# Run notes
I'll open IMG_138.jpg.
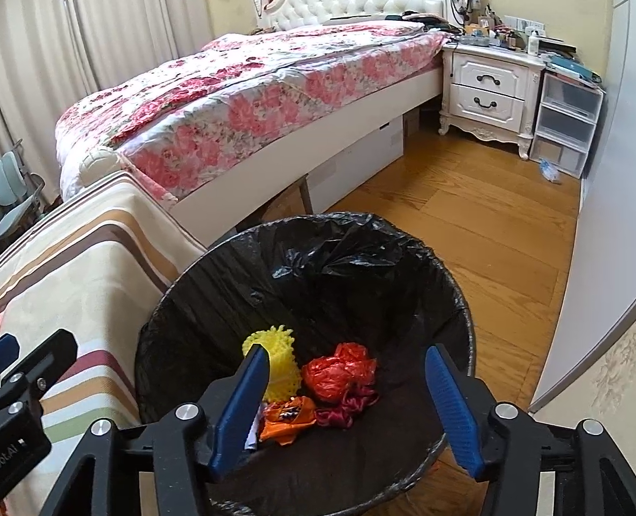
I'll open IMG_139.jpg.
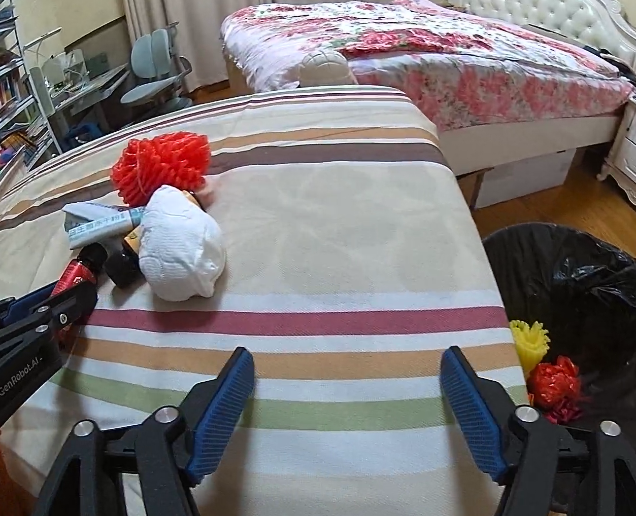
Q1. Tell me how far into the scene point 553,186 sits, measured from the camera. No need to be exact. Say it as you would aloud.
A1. one hundred thirteen centimetres

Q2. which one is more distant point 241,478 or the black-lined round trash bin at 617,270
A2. the black-lined round trash bin at 617,270

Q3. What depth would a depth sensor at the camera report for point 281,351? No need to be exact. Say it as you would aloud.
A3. thirteen centimetres

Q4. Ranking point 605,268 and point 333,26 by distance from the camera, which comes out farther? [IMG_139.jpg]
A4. point 333,26

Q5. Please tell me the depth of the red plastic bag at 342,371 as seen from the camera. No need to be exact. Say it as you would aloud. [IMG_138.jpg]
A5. twenty-nine centimetres

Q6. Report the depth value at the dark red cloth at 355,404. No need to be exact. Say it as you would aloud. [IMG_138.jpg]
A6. twenty-seven centimetres

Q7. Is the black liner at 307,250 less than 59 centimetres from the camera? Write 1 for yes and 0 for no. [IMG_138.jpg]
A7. 1

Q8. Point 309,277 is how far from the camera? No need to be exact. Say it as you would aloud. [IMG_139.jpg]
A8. fifteen centimetres

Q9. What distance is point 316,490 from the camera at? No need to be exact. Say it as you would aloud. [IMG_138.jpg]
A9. sixteen centimetres

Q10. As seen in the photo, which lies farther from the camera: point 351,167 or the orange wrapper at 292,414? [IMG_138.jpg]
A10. point 351,167

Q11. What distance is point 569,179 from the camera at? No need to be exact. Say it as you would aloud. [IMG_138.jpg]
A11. one hundred seventeen centimetres

